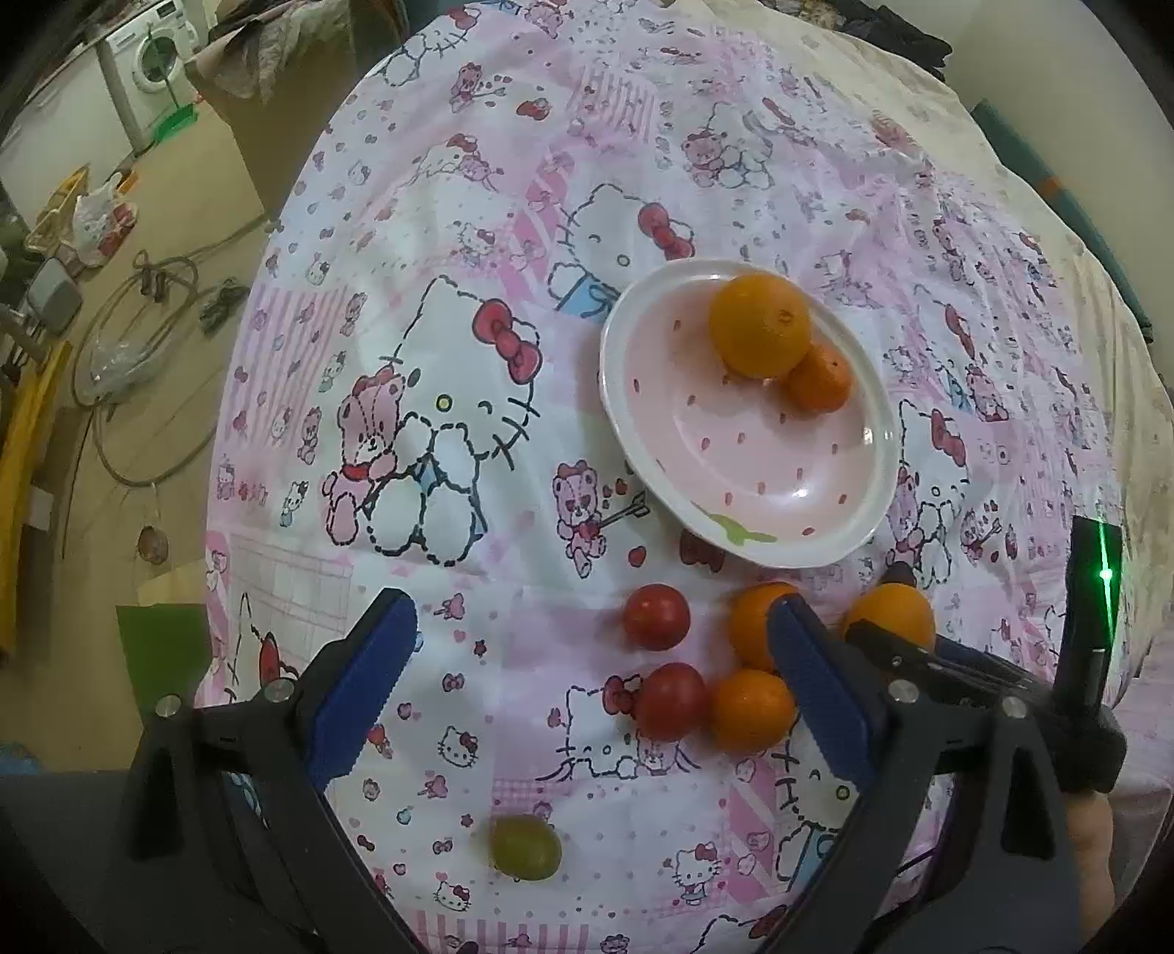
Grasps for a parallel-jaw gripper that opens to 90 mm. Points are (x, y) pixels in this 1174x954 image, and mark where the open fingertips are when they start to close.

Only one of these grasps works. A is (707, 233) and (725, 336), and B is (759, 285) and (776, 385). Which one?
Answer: B

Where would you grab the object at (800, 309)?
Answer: [[704, 280], [807, 379]]

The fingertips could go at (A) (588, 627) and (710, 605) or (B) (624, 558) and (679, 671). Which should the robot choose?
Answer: A

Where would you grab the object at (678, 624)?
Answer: [[591, 635], [708, 601]]

